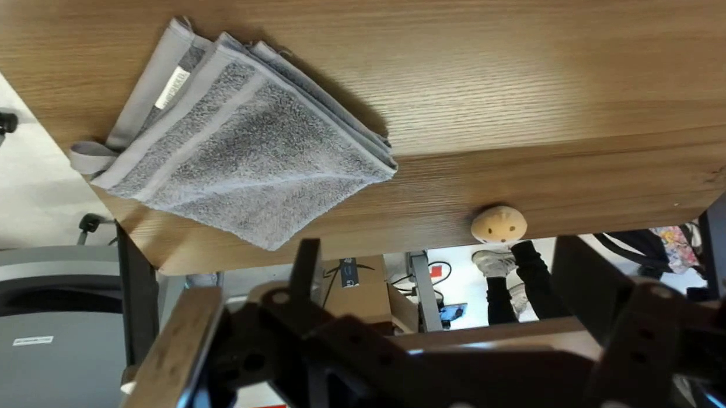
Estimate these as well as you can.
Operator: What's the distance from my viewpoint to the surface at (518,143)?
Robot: about 35.6 cm
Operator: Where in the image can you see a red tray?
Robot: This photo doesn't show any red tray.
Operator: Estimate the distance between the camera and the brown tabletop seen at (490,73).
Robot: about 30.0 cm
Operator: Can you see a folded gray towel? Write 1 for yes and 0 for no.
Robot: 1
